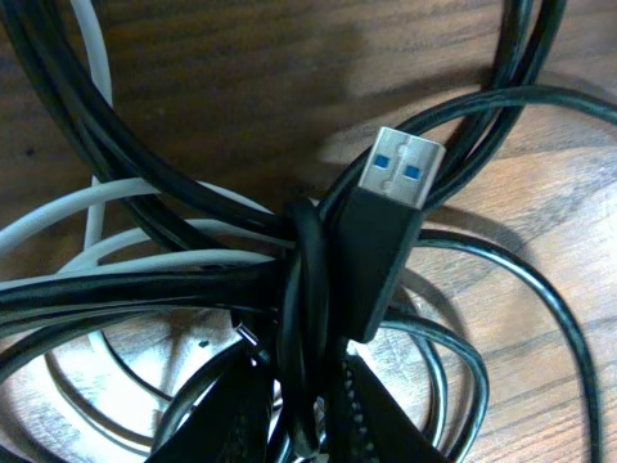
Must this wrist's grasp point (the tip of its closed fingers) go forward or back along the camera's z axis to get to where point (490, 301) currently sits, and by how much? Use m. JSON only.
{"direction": "forward", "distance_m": 0.034}

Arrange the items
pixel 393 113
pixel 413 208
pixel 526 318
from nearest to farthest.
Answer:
pixel 413 208, pixel 393 113, pixel 526 318

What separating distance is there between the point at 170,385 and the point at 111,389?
15mm

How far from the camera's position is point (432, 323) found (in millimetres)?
120

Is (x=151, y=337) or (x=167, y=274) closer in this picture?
(x=167, y=274)

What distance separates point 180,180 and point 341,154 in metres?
0.039

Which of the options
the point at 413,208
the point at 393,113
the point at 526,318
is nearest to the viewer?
the point at 413,208

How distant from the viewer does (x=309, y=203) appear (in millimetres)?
85

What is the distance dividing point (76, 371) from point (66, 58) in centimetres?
7.3

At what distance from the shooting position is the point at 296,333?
0.263 feet

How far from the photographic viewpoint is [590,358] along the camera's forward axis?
0.488 ft

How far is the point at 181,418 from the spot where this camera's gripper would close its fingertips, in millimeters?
35

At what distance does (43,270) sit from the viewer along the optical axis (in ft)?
0.301

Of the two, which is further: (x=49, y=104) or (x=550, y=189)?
(x=550, y=189)

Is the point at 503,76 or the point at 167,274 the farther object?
the point at 503,76

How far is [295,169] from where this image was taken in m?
0.099

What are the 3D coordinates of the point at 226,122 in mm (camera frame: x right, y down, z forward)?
(-18, -24, 92)

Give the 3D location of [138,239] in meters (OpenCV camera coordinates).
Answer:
(-0.037, 0.002, 0.091)

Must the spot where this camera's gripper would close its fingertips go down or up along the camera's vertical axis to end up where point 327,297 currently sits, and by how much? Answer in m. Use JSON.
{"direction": "up", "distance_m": 0.021}

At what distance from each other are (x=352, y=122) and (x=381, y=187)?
1.16 inches

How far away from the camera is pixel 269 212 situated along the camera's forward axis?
0.092 m

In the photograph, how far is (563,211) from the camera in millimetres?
125

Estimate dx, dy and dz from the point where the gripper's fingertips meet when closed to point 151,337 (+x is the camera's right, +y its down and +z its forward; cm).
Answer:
(-3.6, -0.7, 0.8)

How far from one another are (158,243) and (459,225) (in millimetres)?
79

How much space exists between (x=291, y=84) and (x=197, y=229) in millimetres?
38

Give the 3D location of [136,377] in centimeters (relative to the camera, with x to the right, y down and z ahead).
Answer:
(-4.4, 3.7, 10.5)

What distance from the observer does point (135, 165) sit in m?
0.077
